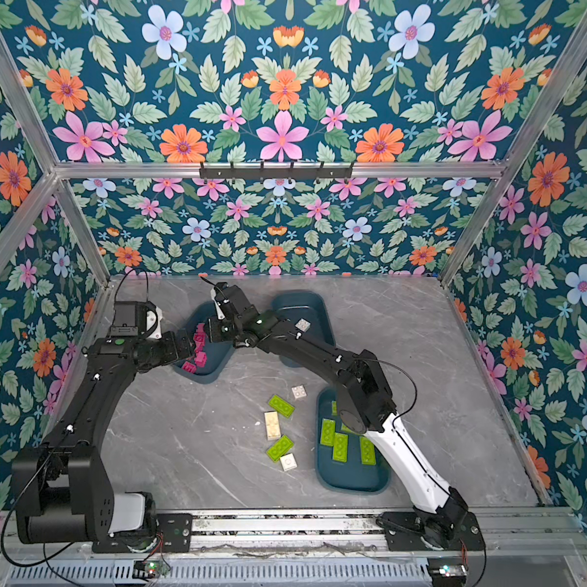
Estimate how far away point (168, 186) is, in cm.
99.7
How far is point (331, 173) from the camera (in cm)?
92.9
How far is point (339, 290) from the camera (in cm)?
118.8
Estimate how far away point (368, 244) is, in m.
1.16
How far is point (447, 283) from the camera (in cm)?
125.3
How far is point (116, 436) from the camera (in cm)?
88.5
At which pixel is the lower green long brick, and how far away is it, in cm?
(284, 443), 87.0 cm
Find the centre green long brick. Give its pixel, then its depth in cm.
(328, 431), 88.4 cm
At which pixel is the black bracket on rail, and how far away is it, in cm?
(262, 174), 93.3 cm
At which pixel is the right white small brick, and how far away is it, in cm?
(299, 392), 95.0 cm
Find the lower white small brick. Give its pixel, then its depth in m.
(288, 462), 0.837 m
